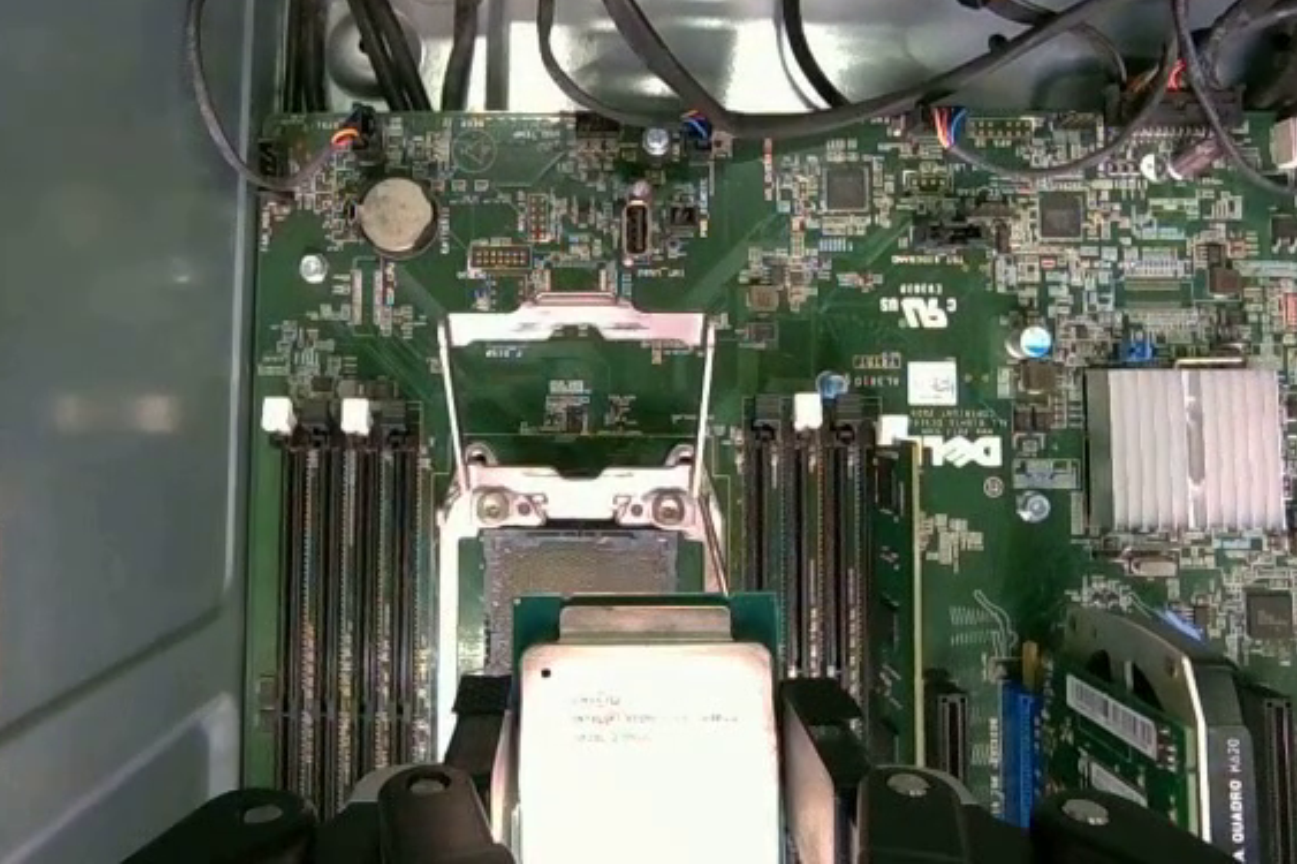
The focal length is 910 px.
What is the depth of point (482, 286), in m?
0.251
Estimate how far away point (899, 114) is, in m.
0.250
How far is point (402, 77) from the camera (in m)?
0.267
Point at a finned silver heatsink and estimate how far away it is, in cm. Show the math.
Position in the image: (1185, 438)
Endpoints: (1185, 369), (1185, 531)
Span in pixels = 531 - 369 = 162 px
Physical span ~ 4.2 cm
Distance = focal length * physical span / span in pixels = 910 * 4.2 / 162 = 23.6 cm
